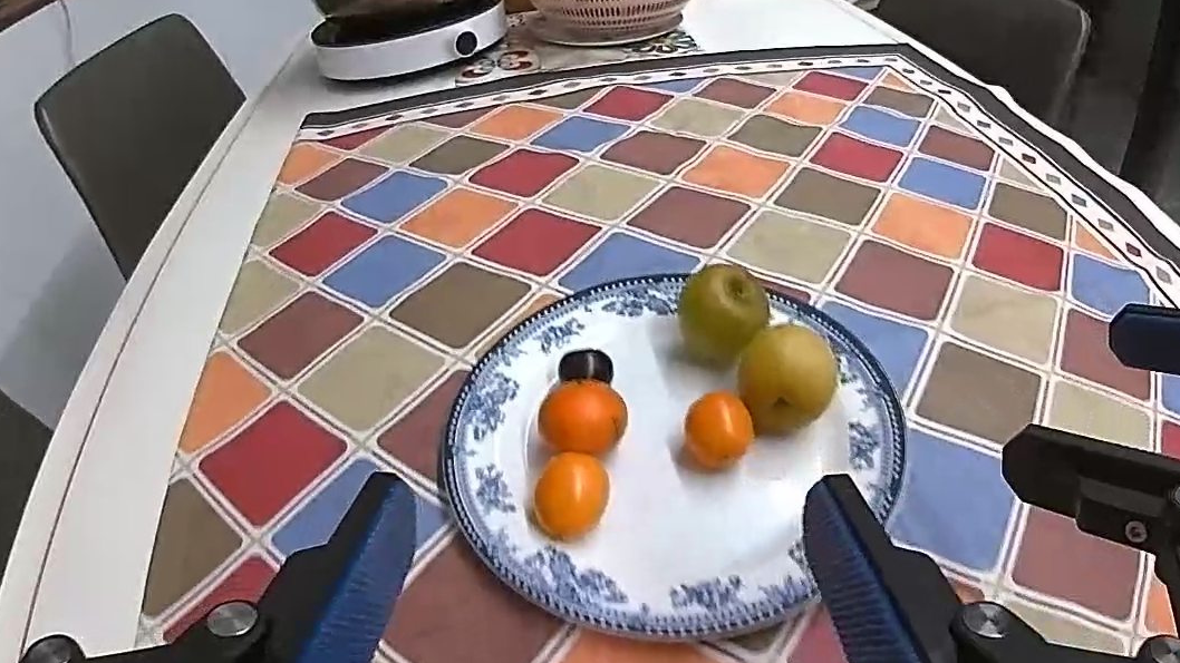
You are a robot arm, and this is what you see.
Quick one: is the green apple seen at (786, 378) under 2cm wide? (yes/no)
No

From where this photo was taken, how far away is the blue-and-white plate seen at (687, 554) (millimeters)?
271mm

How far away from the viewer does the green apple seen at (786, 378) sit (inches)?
12in

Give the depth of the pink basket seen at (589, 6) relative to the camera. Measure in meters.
0.72m

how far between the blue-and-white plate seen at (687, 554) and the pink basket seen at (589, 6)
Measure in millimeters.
631mm

